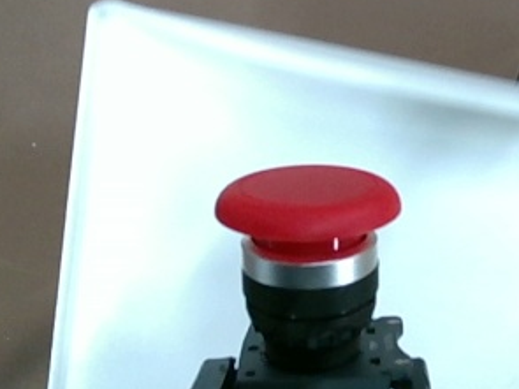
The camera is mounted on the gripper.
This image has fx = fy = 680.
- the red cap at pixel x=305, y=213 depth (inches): 5.6
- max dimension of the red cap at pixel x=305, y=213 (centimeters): 4.0
